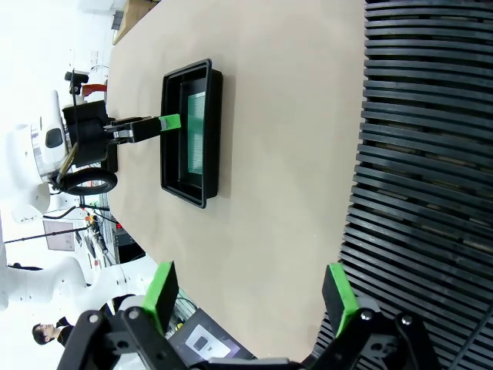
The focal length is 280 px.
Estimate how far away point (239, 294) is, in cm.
37.1
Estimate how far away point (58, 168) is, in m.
0.307
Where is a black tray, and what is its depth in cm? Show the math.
Position in the image: (189, 146)
Endpoints: (187, 201), (193, 64)
Span in the image = √((193 − 187)² + (201 − 64)²) = 137 px
Real span ≈ 18.8 cm
Depth = focal length × real span ÷ span in the image = 280 × 18.8 ÷ 137 = 38.4 cm
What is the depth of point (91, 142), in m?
0.336
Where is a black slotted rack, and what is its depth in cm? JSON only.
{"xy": [417, 252], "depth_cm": 16.5}
